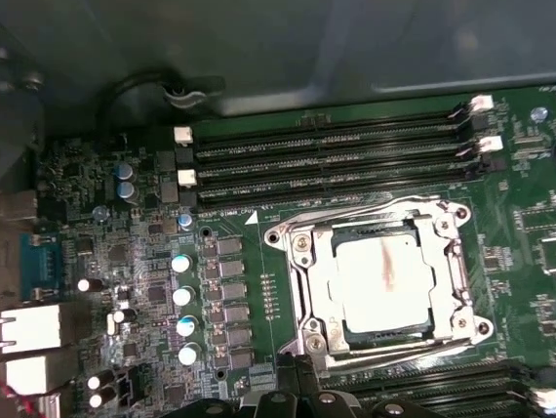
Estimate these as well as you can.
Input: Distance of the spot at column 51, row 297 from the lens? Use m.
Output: roughly 0.176 metres
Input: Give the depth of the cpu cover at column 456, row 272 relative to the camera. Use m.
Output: roughly 0.182 metres
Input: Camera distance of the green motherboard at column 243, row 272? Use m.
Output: roughly 0.181 metres
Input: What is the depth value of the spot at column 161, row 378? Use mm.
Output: roughly 174 millimetres
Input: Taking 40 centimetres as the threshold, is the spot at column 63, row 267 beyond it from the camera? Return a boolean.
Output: false
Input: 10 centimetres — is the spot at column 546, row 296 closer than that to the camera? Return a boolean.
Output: false
